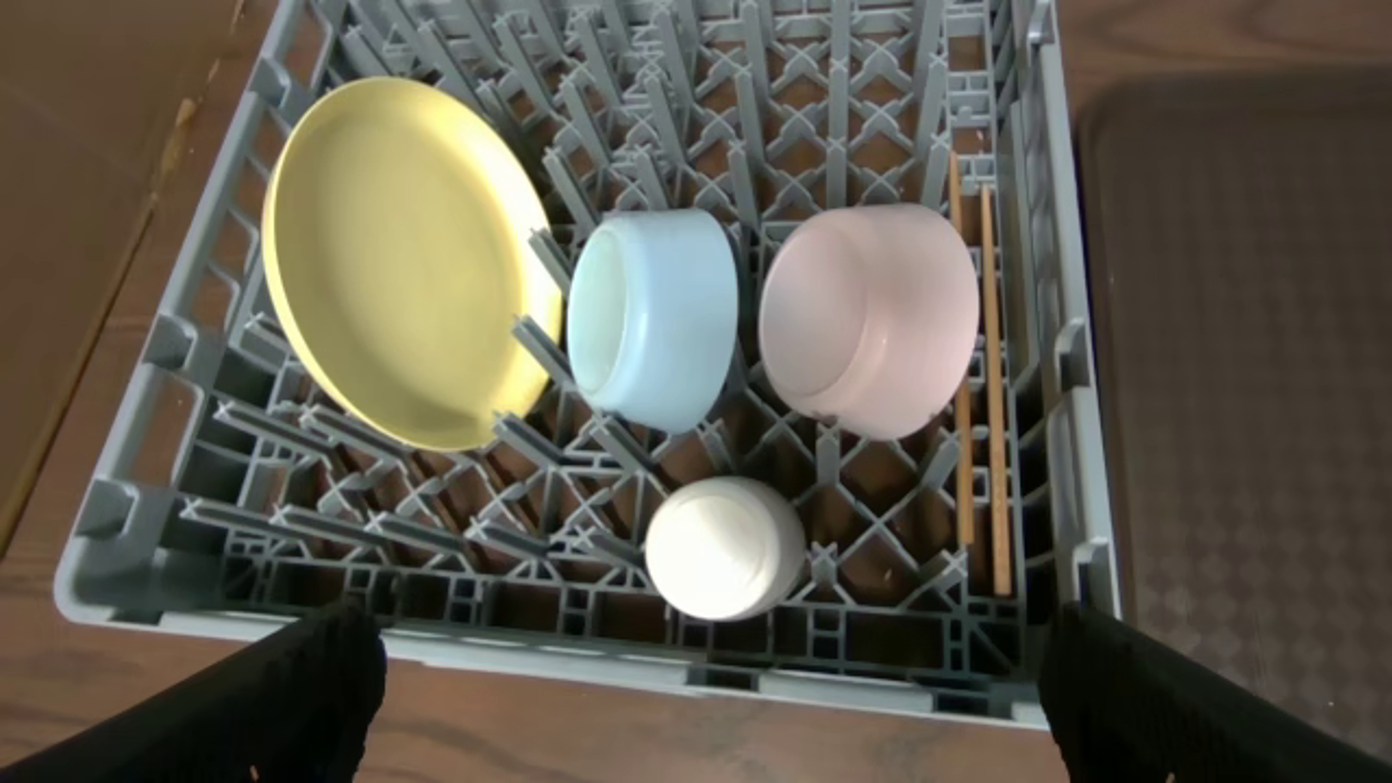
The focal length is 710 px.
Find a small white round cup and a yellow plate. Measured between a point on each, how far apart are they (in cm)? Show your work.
Small white round cup: pixel (727, 540), depth ~ 29.2 cm
Yellow plate: pixel (403, 216), depth ~ 35.9 cm
Gap in the image plane ~ 22.2 cm
Depth gap = 35.9 - 29.2 = 6.7 cm
Straight-line distance = sqrt(gap in the image plane**2 + depth gap**2) = sqrt(22.2**2 + 6.7**2) = 23.2 cm
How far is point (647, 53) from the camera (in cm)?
50.5
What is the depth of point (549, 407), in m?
0.43
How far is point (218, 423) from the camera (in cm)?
42.3
